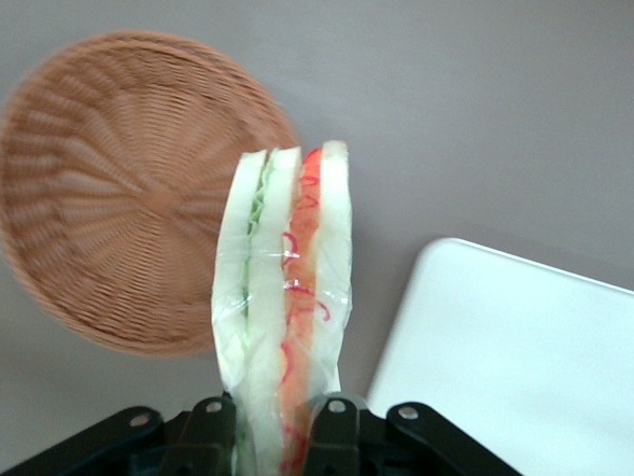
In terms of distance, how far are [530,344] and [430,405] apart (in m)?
0.130

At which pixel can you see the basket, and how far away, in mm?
(126, 191), 413 mm

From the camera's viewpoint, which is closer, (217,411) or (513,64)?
(217,411)

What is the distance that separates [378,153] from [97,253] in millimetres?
304

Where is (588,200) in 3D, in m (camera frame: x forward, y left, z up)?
(0.430, -0.278, 0.038)

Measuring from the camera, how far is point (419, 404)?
11.7cm

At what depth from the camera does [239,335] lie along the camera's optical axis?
134 millimetres

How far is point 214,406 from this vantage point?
11.9 centimetres

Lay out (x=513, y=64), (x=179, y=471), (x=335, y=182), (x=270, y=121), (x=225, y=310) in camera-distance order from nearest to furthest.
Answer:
(x=179, y=471), (x=225, y=310), (x=335, y=182), (x=270, y=121), (x=513, y=64)

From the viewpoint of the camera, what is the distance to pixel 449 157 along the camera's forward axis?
1.379 ft

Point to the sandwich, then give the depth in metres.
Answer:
(287, 299), 0.136 metres

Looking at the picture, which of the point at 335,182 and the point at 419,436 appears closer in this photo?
the point at 419,436

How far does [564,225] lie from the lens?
434mm

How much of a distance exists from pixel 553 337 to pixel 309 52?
39.5cm

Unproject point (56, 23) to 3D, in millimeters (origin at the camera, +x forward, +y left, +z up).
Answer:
(392, 248, 205)

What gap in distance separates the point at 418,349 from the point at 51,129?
16.97 inches

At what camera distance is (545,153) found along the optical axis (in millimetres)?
420

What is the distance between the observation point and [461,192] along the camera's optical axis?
1.402 feet

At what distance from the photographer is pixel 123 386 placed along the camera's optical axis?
46.9cm
